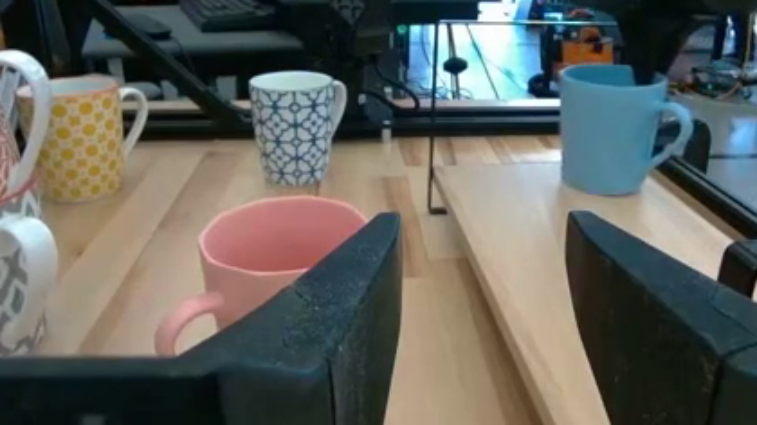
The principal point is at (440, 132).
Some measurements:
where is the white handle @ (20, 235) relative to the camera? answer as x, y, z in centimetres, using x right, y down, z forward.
-22.3, 5.6, 30.8
